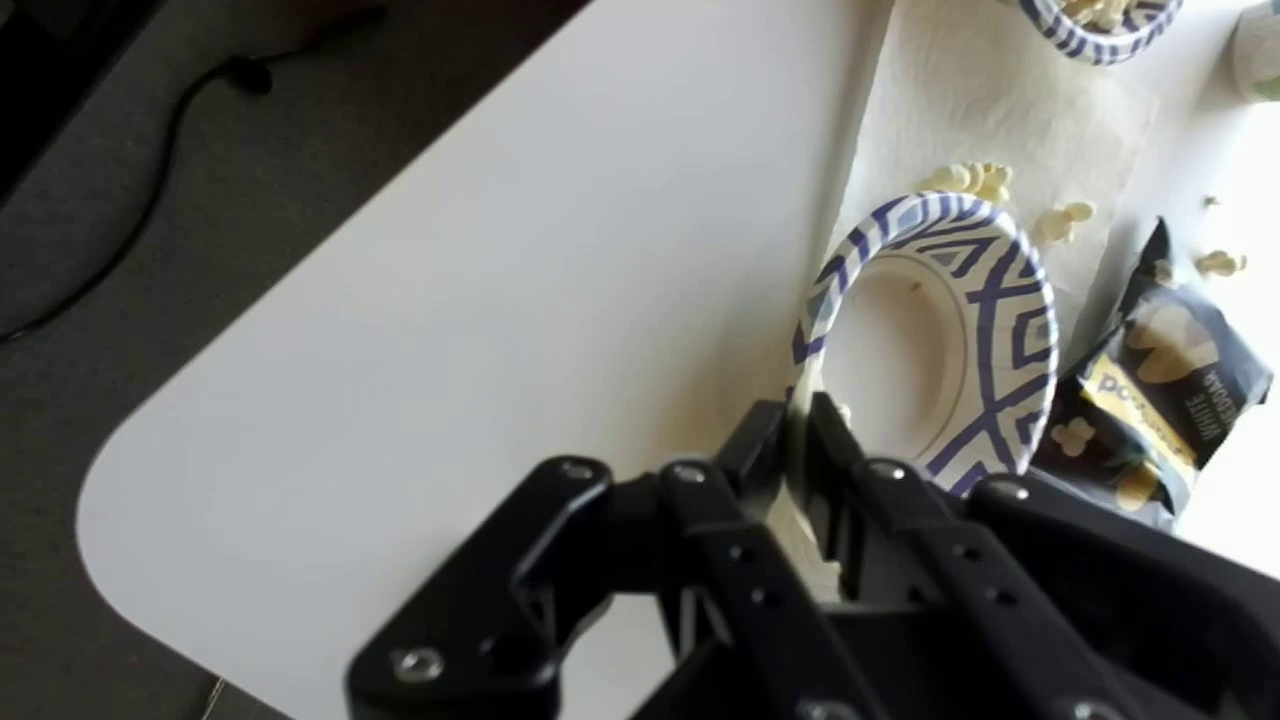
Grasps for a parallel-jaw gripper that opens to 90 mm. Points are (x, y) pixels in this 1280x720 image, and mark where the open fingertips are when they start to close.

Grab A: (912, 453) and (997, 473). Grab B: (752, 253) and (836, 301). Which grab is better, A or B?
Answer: B

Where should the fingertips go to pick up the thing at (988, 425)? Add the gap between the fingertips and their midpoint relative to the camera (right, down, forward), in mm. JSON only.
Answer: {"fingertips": [[932, 340], [991, 187]], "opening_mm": 75, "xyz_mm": [144, -45, 333]}

